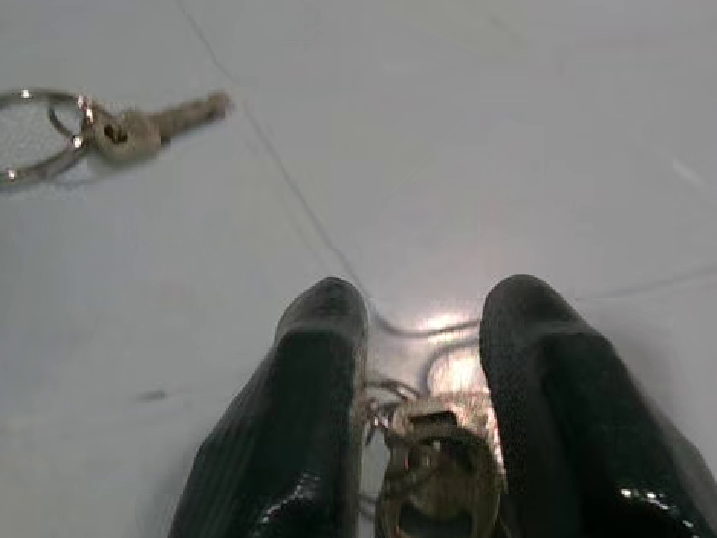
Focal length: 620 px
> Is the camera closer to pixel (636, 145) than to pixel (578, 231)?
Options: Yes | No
No
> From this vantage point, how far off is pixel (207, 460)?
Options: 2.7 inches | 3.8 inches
2.7 inches
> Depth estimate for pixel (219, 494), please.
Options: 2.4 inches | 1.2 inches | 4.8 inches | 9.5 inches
2.4 inches
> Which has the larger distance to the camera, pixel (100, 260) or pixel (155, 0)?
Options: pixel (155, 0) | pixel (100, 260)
pixel (155, 0)
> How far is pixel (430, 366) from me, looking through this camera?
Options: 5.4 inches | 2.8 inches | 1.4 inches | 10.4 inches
5.4 inches
